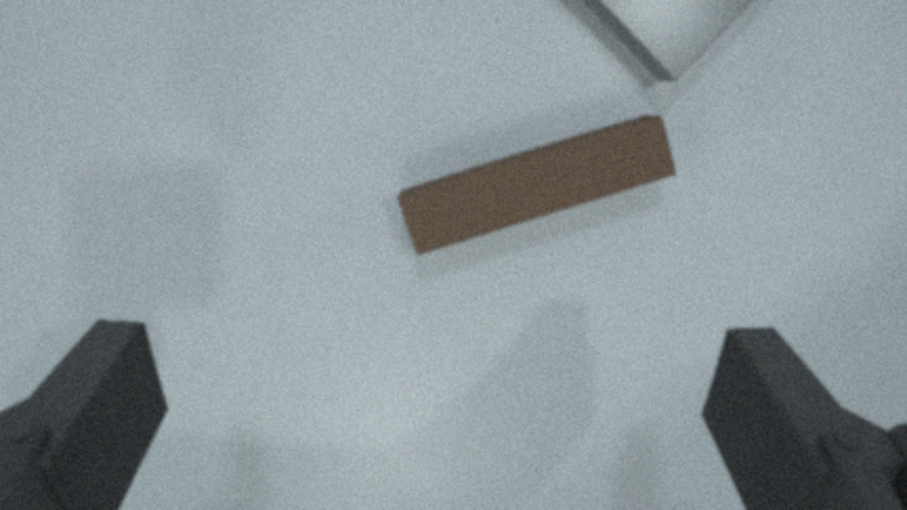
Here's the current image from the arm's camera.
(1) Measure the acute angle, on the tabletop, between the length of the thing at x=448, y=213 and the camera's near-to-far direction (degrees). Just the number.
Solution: 75
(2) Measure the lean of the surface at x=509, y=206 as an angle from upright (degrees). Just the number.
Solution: 90
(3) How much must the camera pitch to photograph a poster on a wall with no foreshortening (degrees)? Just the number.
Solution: 75
